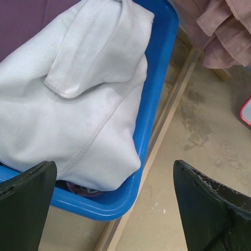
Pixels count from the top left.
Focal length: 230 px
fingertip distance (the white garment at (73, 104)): 11.6 cm.
